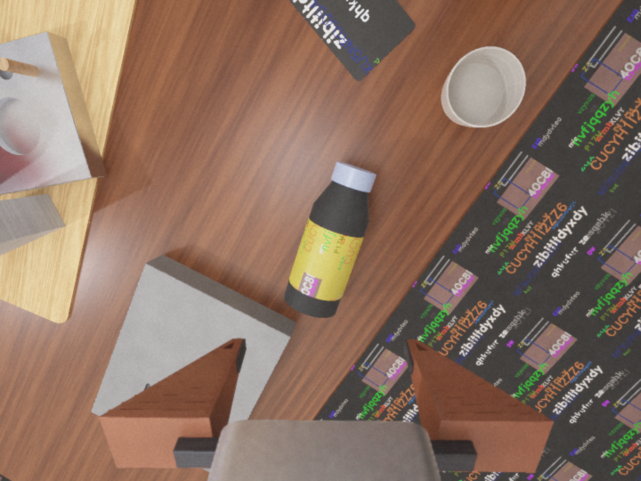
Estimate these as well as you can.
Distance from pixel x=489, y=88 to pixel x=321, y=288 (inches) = 7.2
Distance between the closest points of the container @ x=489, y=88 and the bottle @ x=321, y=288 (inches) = 2.5
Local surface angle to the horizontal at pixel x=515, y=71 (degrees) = 86
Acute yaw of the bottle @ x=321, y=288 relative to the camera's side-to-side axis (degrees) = 72
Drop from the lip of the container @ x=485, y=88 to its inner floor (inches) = 1.2
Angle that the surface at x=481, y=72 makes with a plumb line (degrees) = 90
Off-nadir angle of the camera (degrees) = 15
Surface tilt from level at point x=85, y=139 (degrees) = 89
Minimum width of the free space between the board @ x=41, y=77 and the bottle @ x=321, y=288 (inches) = 6.9
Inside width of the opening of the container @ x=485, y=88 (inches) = 1.8
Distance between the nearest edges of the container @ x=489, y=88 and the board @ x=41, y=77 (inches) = 10.7
